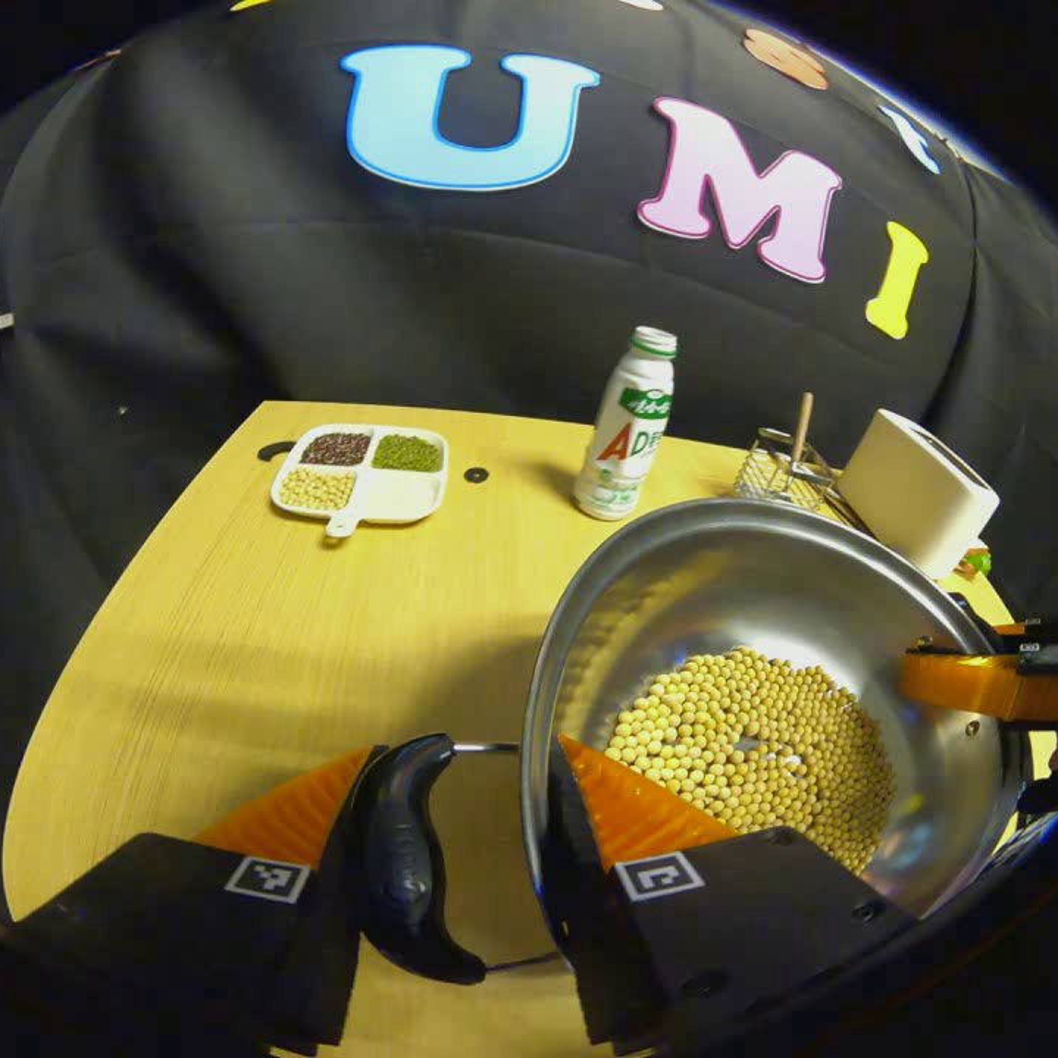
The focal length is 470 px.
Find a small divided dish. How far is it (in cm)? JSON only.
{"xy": [394, 497], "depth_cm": 40.4}
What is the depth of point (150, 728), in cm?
21.9
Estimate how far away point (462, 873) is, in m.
0.180
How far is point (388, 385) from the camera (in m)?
0.607
